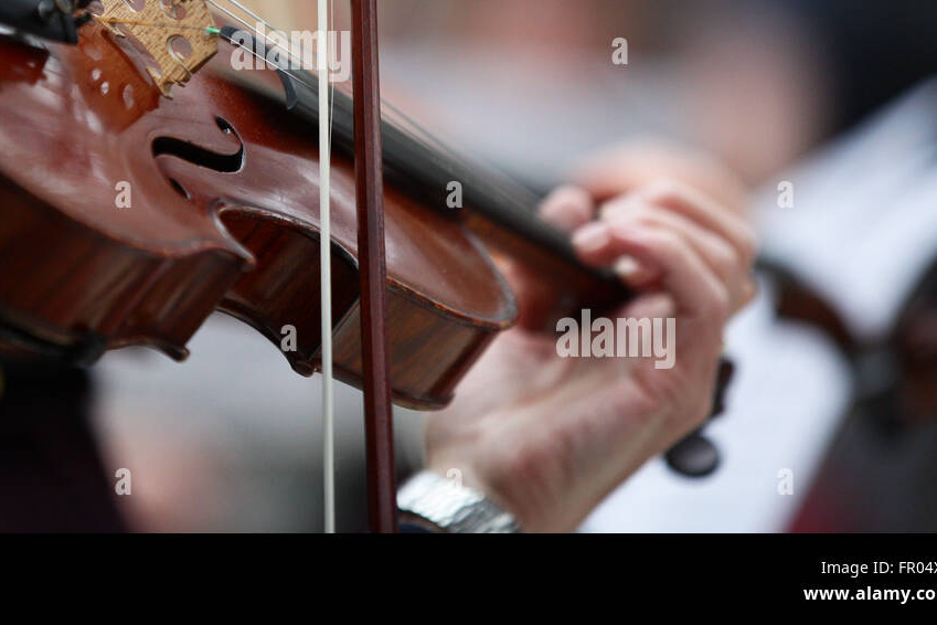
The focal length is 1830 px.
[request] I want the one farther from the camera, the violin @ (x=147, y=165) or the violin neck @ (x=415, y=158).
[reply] the violin neck
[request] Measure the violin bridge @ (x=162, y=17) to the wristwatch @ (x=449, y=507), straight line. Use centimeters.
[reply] 22.3 centimeters
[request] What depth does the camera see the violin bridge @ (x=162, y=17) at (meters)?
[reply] 0.592 meters
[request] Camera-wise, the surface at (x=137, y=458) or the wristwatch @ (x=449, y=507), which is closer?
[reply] the wristwatch @ (x=449, y=507)
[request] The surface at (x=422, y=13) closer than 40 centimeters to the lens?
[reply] nope
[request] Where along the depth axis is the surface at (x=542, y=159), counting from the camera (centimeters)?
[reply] 85.8 centimeters
